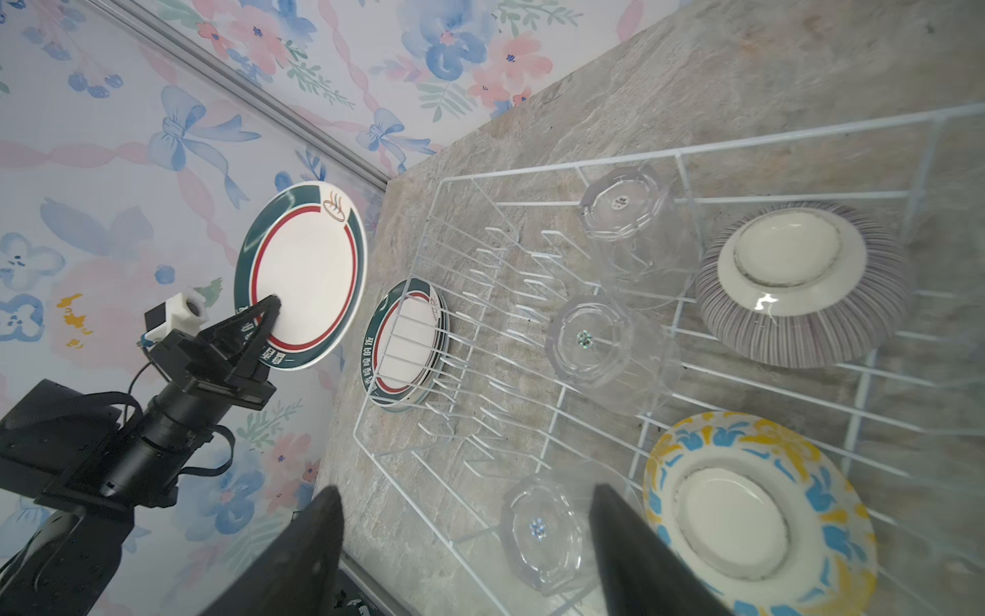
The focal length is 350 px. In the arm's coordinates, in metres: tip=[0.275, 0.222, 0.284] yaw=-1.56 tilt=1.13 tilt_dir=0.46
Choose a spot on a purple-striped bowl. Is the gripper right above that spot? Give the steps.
Purple-striped bowl: at (799, 283)
Spot straight below the gripper: (669, 501)
Error right in the image ≈ 0.101 m
Error up in the image ≈ 0.105 m
Image right, in the arm's axes = (cos(yaw), sin(yaw)) = (cos(-1.56), sin(-1.56)) = (0.011, -1.000)
Image up, in the arm's axes = (-sin(yaw), cos(yaw)) = (1.000, 0.011)
Move = error right × image right + error up × image up = 0.101 × (0.011, -1.000) + 0.105 × (1.000, 0.011) = (0.106, -0.100) m
Target = tip + move = (0.275, 0.222) + (0.106, -0.100) = (0.381, 0.122) m
Length of the move = √(0.106² + (-0.100)²) = 0.146 m
Lined up (within 0.02 m)? 0.146 ≥ 0.02, so no
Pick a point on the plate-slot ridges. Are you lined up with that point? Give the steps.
Plate-slot ridges: at (480, 320)
Spot straight below the gripper: (669, 501)
Error right in the image ≈ -0.212 m
Error up in the image ≈ 0.217 m
Image right, in the arm's axes = (cos(yaw), sin(yaw)) = (cos(-1.56), sin(-1.56)) = (0.011, -1.000)
Image up, in the arm's axes = (-sin(yaw), cos(yaw)) = (1.000, 0.011)
Move = error right × image right + error up × image up = -0.212 × (0.011, -1.000) + 0.217 × (1.000, 0.011) = (0.215, 0.214) m
Target = tip + move = (0.275, 0.222) + (0.215, 0.214) = (0.490, 0.436) m
Length of the move = √(0.215² + 0.214²) = 0.303 m
Lined up (within 0.02 m)? 0.303 ≥ 0.02, so no
